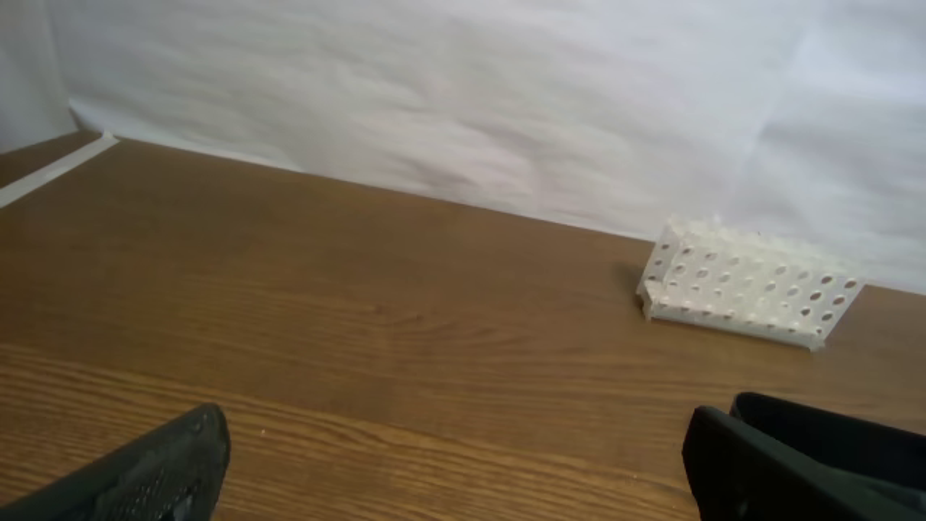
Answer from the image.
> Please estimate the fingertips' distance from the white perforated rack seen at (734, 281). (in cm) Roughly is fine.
45 cm.
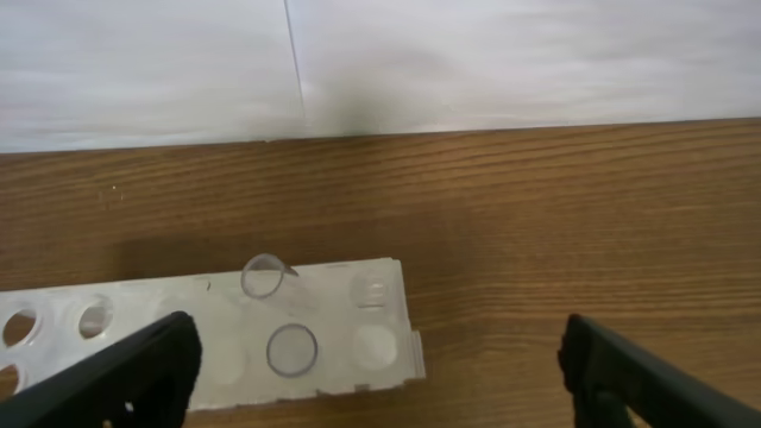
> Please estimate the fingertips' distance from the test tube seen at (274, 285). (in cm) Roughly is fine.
9 cm.
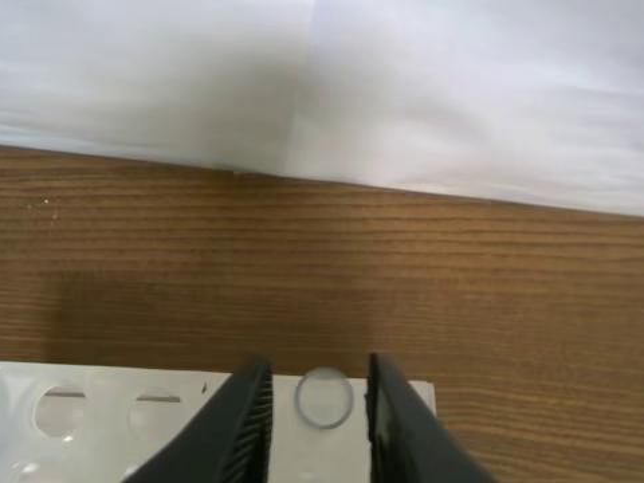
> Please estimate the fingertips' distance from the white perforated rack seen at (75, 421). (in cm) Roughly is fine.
10 cm.
